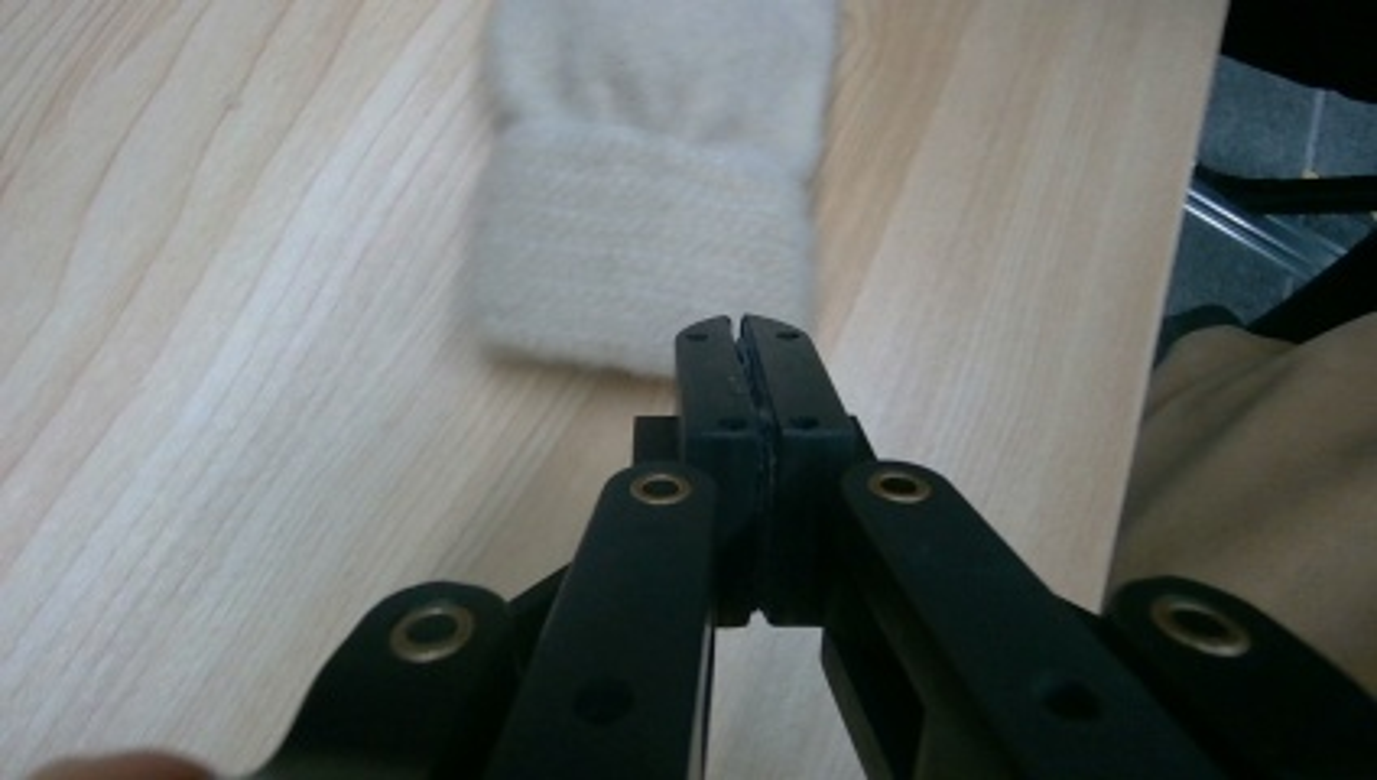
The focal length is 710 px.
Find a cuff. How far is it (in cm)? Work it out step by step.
Location: (644, 245)
Edge pixels: (477, 231), (809, 273)
Size in pixels = sqrt((809 - 477)^2 + (273 - 231)^2) = 335 px
Physical size: about 7.9 cm
Depth = focal length * physical size / size in pixels = 710 * 7.9 / 335 = 16.7 cm
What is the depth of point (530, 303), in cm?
15.6
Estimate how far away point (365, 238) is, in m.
0.15
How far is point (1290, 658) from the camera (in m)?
0.06
